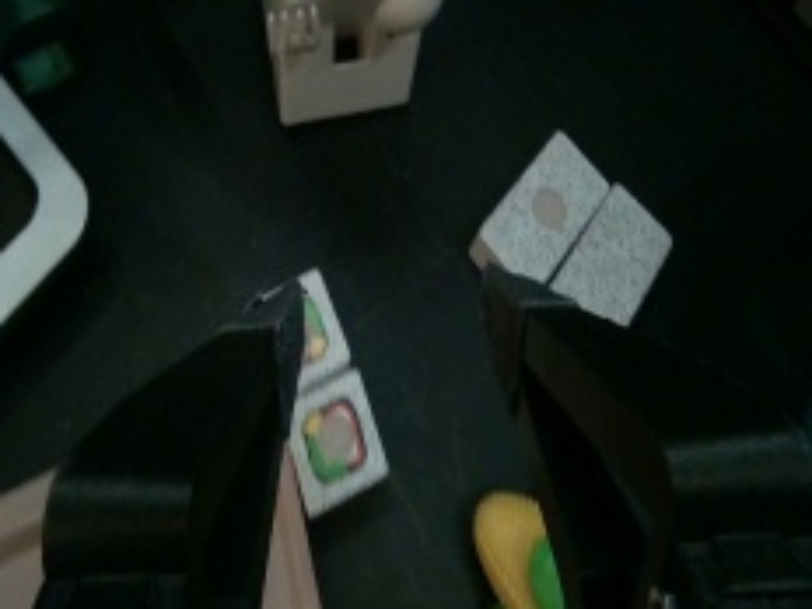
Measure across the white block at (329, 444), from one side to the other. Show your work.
True size ≈ 3.6 cm
Opposite edges: (296, 455), (376, 430)
Size in the image = √((376 − 296)² + (455 − 430)²) = 84 px
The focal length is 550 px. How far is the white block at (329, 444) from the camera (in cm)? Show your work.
Distance from the camera = focal length × true size / size in the image = 550 × 3.6 / 84 = 23.6 cm
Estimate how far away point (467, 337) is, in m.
0.281
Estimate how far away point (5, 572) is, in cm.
23.1
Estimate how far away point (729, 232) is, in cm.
31.3
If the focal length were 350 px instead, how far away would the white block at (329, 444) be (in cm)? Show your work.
Distance from the camera = focal length × true size / size in the image = 350 × 3.6 / 84 = 15.0 cm
